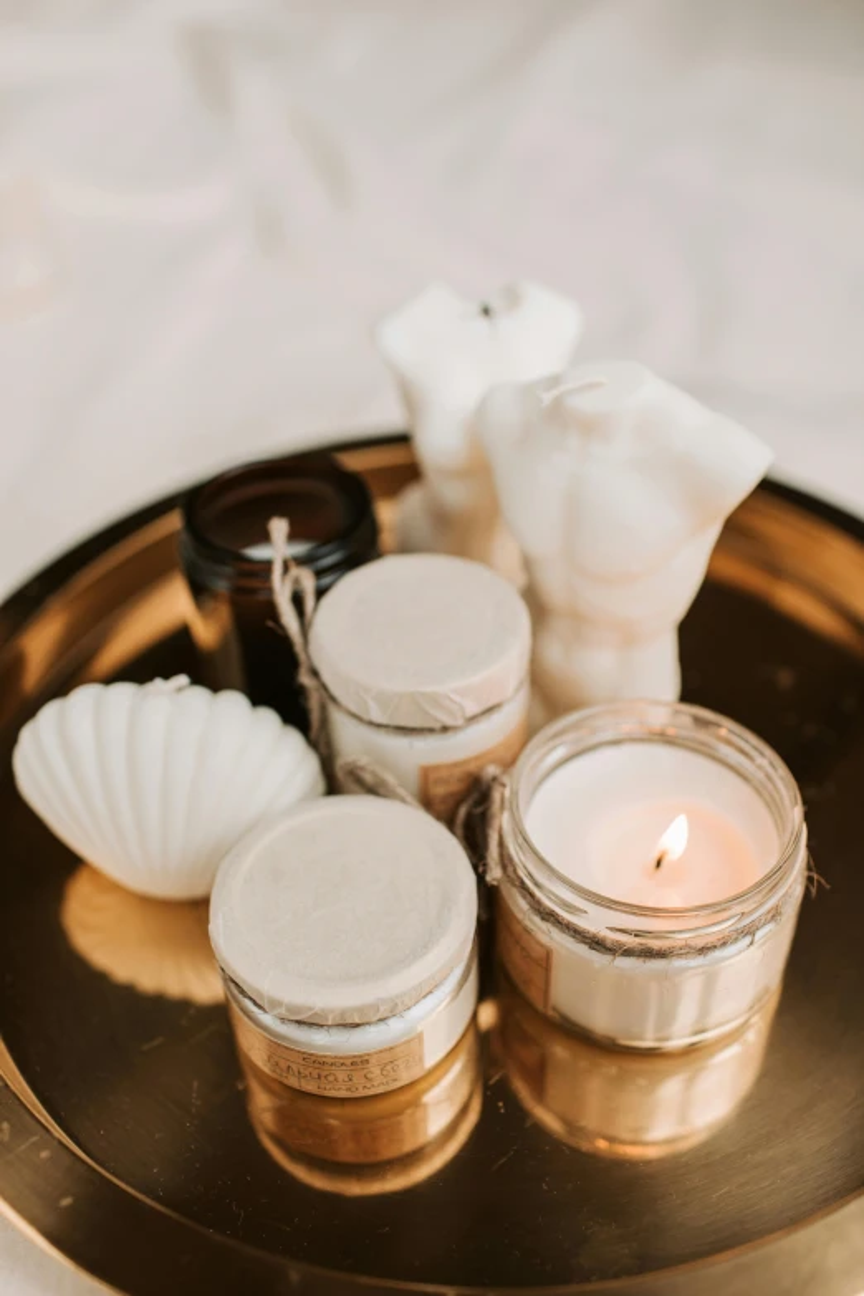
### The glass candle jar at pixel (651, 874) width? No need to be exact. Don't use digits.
Seven centimetres.

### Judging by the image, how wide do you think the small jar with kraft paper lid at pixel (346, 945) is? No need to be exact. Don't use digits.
Six centimetres.

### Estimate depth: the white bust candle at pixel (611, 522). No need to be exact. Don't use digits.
Forty-nine centimetres.

